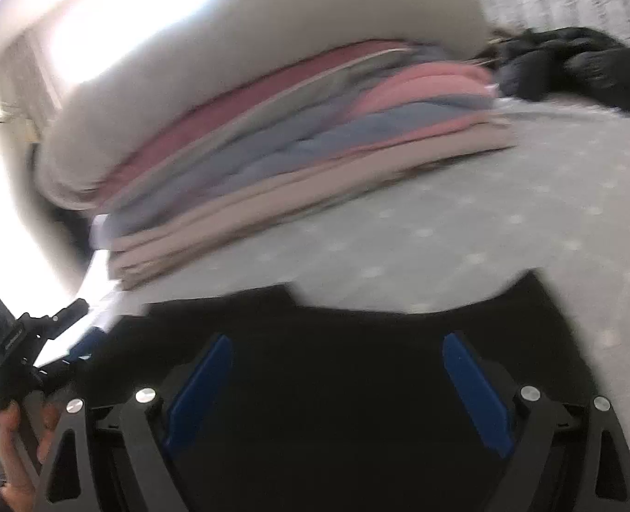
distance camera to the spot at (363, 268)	0.280m
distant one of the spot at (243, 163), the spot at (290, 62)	the spot at (243, 163)
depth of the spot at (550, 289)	0.166m
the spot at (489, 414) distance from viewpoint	0.067m
